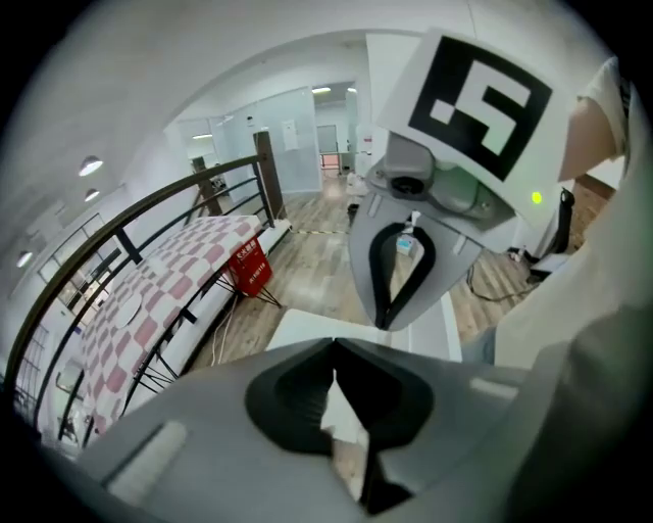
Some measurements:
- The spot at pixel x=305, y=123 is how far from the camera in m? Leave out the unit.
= 2.51
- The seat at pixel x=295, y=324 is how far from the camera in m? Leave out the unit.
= 0.59
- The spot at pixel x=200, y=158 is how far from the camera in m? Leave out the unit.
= 1.76
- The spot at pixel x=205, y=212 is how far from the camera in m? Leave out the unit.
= 2.17
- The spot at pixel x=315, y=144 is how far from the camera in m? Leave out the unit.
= 2.79
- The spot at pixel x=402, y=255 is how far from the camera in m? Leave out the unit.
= 1.52
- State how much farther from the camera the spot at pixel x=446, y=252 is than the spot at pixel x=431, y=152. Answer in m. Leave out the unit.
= 0.03
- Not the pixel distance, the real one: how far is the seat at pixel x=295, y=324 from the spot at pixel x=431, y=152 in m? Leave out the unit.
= 0.65
